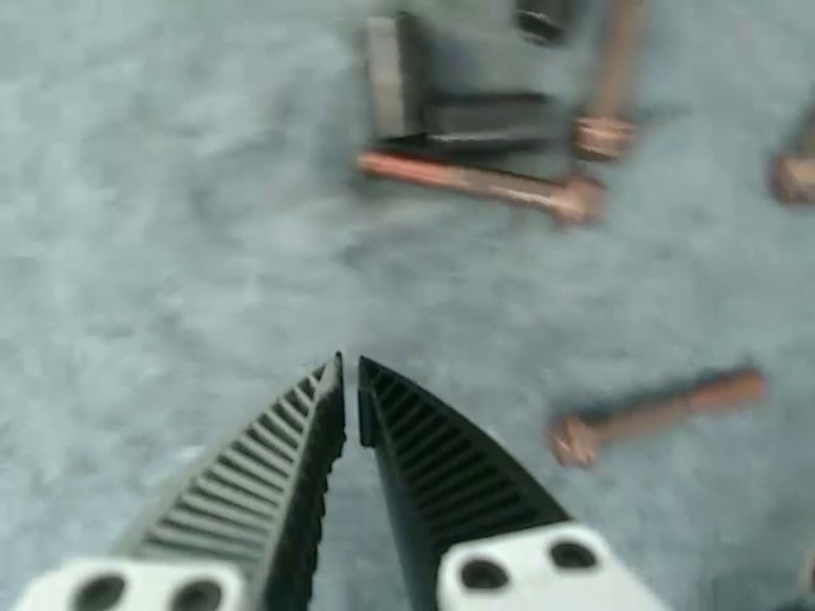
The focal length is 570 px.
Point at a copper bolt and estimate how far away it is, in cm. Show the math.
Position in the image: (576, 439)
Edges: (551, 449), (765, 390)
Apparent span = √((765 - 551)² + (449 - 390)²) = 222 px
True span ≈ 7.3 cm
Depth = focal length × true span / apparent span = 570 × 7.3 / 222 = 18.7 cm
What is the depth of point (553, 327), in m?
0.190
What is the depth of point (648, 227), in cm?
17.9
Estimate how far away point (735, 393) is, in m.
0.191
